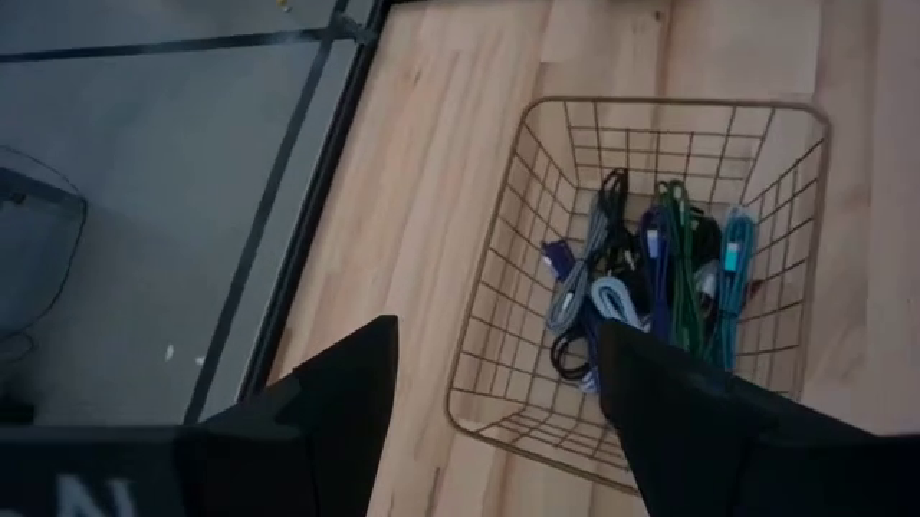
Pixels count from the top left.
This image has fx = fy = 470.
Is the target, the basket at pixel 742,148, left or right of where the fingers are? right
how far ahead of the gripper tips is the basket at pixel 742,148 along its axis 36.3 centimeters
